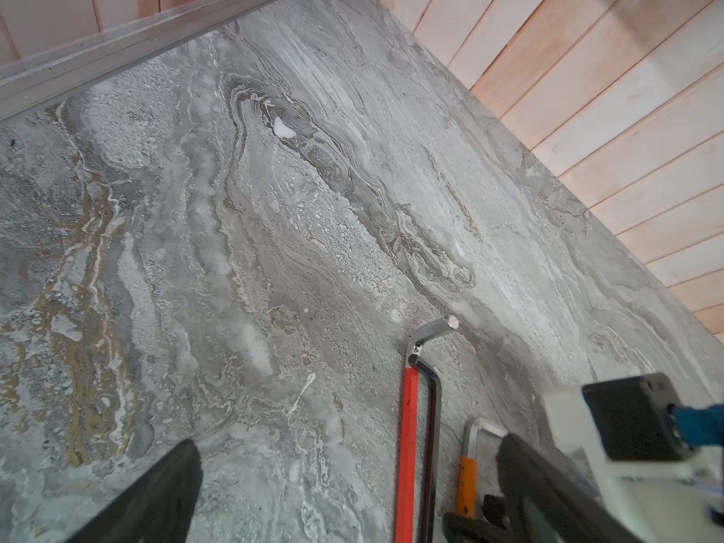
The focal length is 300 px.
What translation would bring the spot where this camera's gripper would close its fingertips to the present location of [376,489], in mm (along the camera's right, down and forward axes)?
(14, 78, 102)

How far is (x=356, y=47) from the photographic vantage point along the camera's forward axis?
1.227 feet

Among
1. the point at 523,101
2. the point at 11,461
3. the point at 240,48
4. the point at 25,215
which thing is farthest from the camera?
the point at 523,101

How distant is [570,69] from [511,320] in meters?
0.357

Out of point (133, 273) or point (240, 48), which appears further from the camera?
point (240, 48)

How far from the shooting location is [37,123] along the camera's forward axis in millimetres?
182

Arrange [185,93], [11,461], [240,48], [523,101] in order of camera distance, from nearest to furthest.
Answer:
[11,461]
[185,93]
[240,48]
[523,101]

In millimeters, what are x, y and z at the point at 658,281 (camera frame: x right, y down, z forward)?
(499, 17, 537)

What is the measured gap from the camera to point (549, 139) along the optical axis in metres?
0.501

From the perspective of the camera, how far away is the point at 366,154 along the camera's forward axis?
31.1cm

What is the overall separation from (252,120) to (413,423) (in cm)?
26.0

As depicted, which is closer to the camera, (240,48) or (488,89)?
(240,48)

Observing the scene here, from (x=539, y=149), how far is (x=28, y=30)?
2.016 feet

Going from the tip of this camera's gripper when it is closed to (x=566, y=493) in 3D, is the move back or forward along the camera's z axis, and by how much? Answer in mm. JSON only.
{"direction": "back", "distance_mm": 24}

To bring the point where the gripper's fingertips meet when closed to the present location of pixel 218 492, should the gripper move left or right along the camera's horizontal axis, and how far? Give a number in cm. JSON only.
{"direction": "left", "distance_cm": 7.2}

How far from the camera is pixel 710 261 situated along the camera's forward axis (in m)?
0.521

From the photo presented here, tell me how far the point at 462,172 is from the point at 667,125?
30.9 centimetres

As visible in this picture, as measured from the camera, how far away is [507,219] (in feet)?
1.276

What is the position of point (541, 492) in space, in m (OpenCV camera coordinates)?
(0.043, 0.049, 0.073)

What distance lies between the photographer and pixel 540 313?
0.348 meters

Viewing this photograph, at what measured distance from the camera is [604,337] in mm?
392

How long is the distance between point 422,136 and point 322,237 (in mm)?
201

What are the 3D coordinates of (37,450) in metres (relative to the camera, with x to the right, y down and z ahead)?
(-0.149, 0.077, 0.131)

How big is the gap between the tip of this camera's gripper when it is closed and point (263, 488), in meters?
0.109

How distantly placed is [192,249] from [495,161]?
15.52 inches

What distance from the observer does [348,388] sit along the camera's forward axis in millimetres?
211

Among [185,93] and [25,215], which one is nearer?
[25,215]
